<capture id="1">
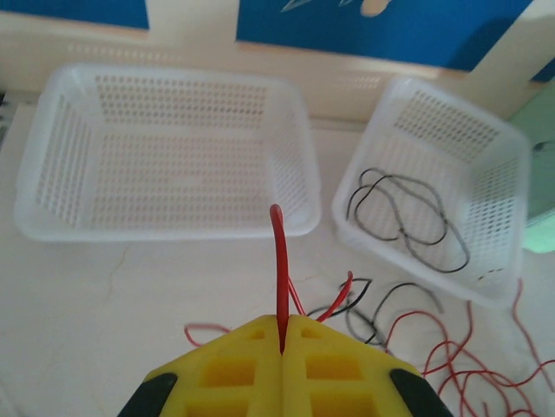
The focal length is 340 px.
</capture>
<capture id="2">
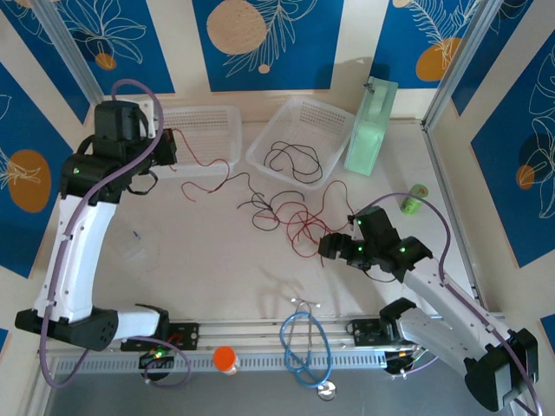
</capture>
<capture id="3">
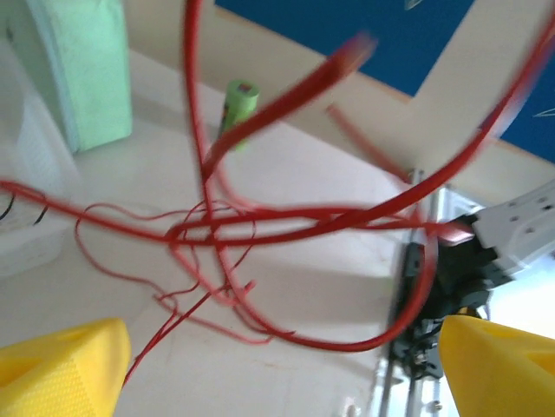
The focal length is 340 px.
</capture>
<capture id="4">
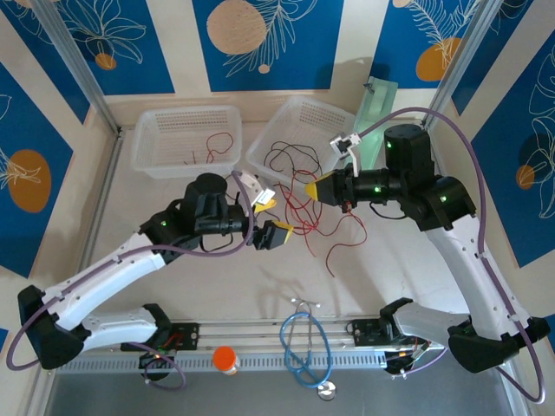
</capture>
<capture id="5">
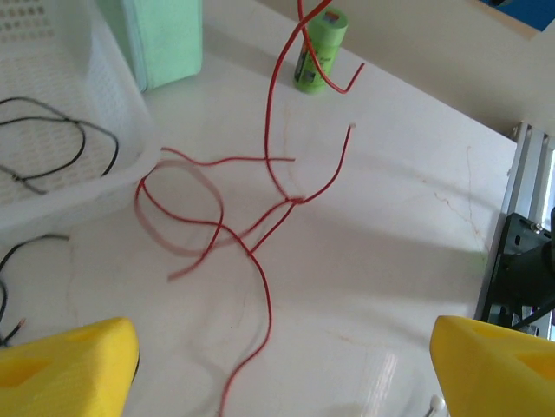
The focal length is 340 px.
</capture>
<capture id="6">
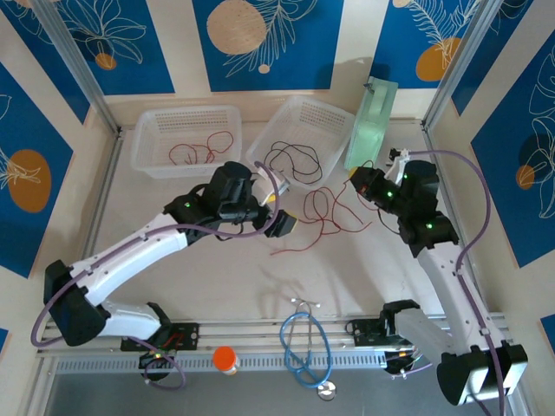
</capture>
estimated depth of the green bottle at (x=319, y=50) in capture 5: 44.9 centimeters
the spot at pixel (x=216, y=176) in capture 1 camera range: 54.0 centimeters
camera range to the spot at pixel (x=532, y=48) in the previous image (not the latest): 50.1 centimeters
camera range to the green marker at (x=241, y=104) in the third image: 51.6 centimeters
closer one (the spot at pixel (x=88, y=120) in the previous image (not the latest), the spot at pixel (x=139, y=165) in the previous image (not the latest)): The spot at pixel (x=139, y=165) in the previous image (not the latest)
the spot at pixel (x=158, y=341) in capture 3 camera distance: 35.7 centimeters
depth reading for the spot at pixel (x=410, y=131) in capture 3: 65.7 centimeters
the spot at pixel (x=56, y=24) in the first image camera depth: 47.3 centimeters
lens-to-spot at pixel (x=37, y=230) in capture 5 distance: 31.3 centimeters
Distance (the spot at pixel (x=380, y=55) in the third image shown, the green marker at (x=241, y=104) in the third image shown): 26.9 centimeters
